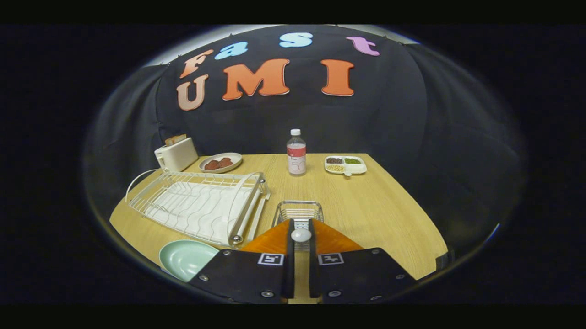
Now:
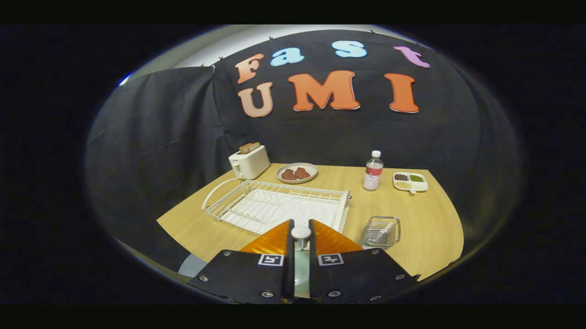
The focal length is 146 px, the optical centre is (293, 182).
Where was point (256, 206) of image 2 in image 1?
[175, 199]
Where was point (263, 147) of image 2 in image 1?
[189, 139]
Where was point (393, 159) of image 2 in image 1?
[325, 143]
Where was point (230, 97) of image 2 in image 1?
[169, 92]
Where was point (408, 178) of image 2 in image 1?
[343, 161]
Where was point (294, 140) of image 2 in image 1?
[221, 132]
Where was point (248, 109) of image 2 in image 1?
[182, 102]
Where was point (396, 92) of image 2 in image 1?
[330, 76]
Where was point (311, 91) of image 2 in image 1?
[242, 79]
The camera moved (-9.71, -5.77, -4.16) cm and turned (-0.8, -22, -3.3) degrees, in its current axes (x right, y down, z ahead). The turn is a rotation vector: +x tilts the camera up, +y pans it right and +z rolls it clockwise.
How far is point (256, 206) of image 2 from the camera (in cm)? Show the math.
In image 1: (175, 199)
Lens distortion: too large to triangulate
Depth by eye: about 53.6 cm
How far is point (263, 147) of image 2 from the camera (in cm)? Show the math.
In image 1: (189, 139)
Lens distortion: too large to triangulate
Depth by eye: about 80.6 cm
